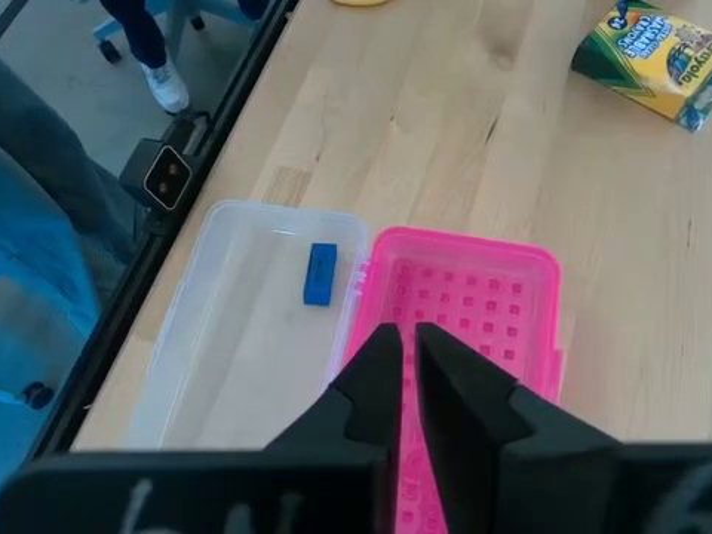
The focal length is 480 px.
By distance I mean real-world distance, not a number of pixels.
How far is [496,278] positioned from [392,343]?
0.949 ft

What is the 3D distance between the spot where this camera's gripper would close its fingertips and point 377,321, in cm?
25.6

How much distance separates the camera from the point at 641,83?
387 mm

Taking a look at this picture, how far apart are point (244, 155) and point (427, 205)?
0.176 m

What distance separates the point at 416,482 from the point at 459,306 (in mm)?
127

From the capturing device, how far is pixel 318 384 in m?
0.354

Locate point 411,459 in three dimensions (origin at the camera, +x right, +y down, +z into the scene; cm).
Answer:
(3.8, 13.1, 32.6)

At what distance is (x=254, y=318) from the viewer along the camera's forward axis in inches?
14.96

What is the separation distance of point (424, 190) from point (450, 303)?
0.100 meters

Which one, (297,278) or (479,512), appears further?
(297,278)

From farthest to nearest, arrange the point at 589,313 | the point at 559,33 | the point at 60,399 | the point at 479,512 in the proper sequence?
the point at 559,33 → the point at 60,399 → the point at 589,313 → the point at 479,512

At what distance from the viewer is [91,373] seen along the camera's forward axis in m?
0.380

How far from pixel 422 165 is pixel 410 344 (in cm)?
15.6

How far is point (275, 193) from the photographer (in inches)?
16.54

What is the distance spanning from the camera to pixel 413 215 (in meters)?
0.394

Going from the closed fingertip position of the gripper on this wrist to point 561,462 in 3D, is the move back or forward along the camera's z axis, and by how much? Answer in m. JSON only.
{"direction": "back", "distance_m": 0.063}

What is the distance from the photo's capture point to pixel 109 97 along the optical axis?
1.563 meters

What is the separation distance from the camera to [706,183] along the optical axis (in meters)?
0.369

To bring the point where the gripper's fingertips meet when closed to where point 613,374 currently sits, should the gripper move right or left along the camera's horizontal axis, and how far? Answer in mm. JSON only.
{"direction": "right", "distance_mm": 167}

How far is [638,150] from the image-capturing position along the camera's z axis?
387 millimetres

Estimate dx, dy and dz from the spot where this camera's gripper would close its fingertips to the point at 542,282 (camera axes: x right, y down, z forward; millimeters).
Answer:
(128, -6, 249)

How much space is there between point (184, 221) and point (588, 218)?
337 mm

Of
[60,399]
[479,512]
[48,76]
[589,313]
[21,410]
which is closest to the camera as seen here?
[479,512]

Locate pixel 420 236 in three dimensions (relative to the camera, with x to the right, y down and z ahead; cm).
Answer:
(5.1, -2.4, 38.0)

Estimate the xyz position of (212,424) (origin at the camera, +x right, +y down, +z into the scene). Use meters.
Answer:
(-0.106, 0.117, 0.355)

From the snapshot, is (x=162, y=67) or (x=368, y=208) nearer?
(x=368, y=208)

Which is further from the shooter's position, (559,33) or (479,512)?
(559,33)
